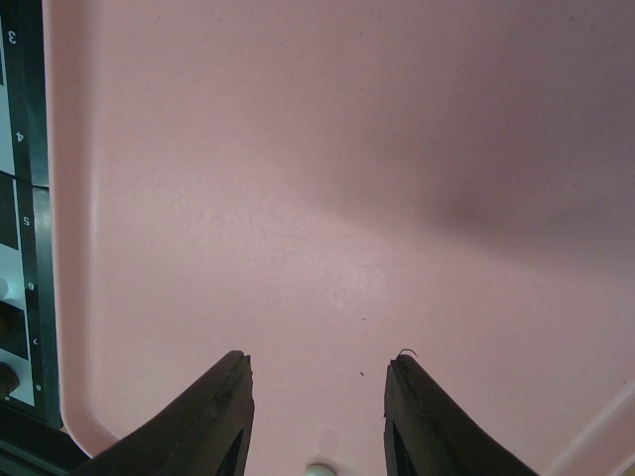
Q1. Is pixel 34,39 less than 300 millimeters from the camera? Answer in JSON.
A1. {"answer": true}

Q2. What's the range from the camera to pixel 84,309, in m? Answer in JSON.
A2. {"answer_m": 0.173}

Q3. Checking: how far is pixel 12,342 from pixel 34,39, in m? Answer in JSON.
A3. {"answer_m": 0.138}

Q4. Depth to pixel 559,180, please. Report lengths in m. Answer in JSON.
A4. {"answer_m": 0.110}

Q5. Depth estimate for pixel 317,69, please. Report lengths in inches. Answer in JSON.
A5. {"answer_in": 4.5}

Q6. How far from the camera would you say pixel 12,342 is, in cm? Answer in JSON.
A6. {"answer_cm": 18.0}

